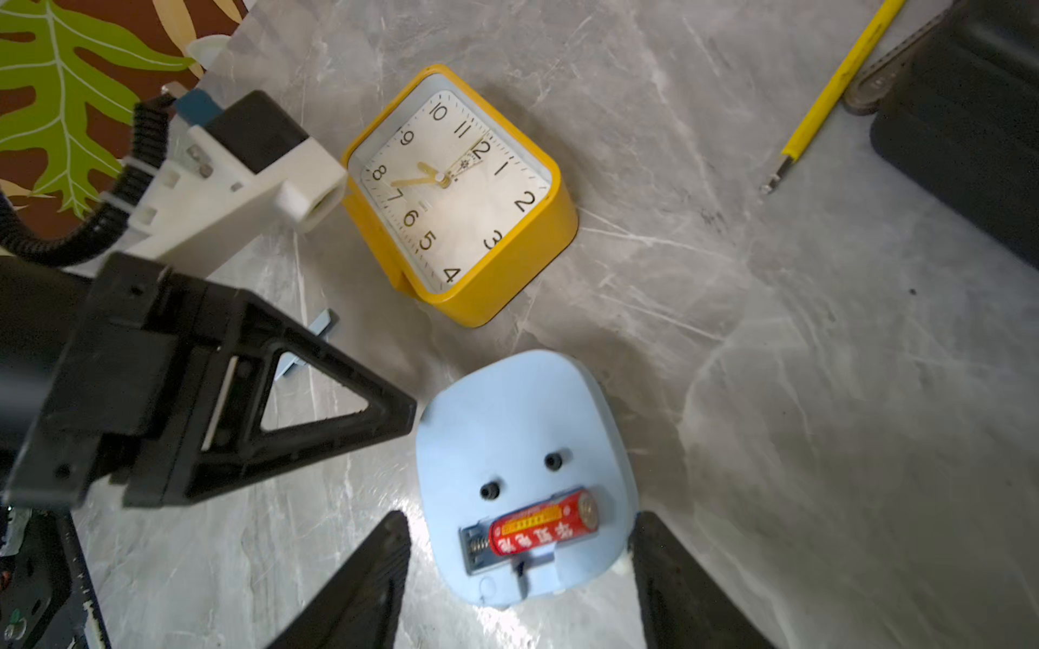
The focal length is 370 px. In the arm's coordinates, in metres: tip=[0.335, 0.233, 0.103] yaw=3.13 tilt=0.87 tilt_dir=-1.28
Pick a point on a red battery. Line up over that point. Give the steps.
Red battery: pixel (543, 528)
Where the gripper would land: (559, 513)
Gap right in the picture: about -0.007 m
Gap up in the picture: about -0.005 m
Picture right, in the arm's axes = (cos(yaw), sin(yaw)) = (cos(3.13), sin(3.13)) = (-1.000, 0.012)
Picture up, in the arm's axes = (-sin(yaw), cos(yaw)) = (-0.012, -1.000)
Move = gap right * picture right + gap up * picture up = -0.007 * (-1.000, 0.012) + (-0.005) * (-0.012, -1.000) = (0.007, 0.005) m
New position = tip + move = (0.335, 0.233) + (0.007, 0.005) = (0.342, 0.238) m
Length of the move = sqrt(0.007^2 + 0.005^2) = 0.009 m
Lined up already (within 0.02 m)? 0.009 < 0.02, so yes
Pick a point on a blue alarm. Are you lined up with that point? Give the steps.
Blue alarm: pixel (506, 416)
Where the gripper would land: (559, 513)
Gap right in the picture: about -0.024 m
Gap up in the picture: about 0.034 m
Picture right, in the arm's axes = (cos(yaw), sin(yaw)) = (cos(3.13), sin(3.13)) = (-1.000, 0.012)
Picture up, in the arm's axes = (-sin(yaw), cos(yaw)) = (-0.012, -1.000)
Move = gap right * picture right + gap up * picture up = -0.024 * (-1.000, 0.012) + 0.034 * (-0.012, -1.000) = (0.024, -0.034) m
New position = tip + move = (0.335, 0.233) + (0.024, -0.034) = (0.359, 0.199) m
Length of the move = sqrt(0.024^2 + (-0.034)^2) = 0.042 m
Lined up (within 0.02 m)? 0.042 >= 0.02, so no
